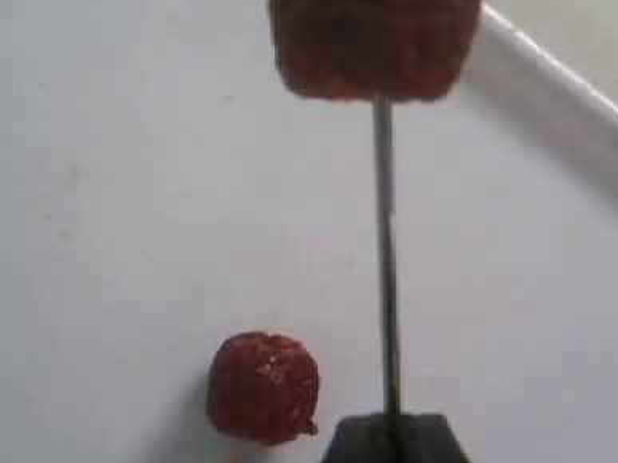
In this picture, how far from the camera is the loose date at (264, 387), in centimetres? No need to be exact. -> Roughly 17 cm.
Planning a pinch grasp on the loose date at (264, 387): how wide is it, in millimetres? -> Roughly 25 mm.
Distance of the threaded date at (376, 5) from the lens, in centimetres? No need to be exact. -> Roughly 9 cm.
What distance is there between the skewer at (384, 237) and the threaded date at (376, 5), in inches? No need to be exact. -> Roughly 5 in.
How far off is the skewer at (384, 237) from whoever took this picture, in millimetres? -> Roughly 208 mm.
